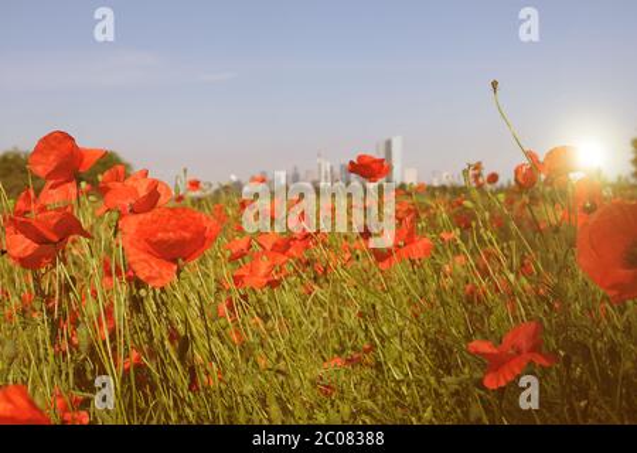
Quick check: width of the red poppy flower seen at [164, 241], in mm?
73 millimetres
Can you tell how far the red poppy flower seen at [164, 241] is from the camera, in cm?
85.6 centimetres
